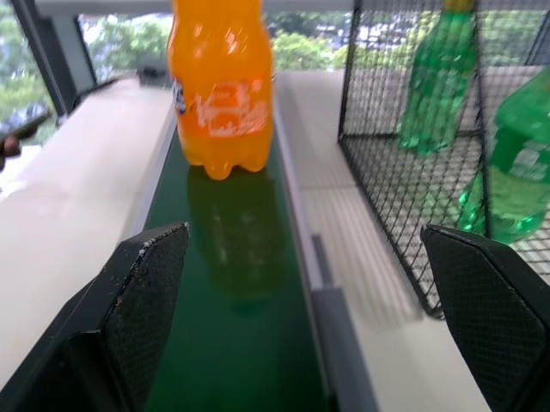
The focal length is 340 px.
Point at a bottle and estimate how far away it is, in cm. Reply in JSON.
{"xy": [221, 95], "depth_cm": 19.9}
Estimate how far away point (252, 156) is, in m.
0.223
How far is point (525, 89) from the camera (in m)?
0.221
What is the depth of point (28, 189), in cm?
34.5
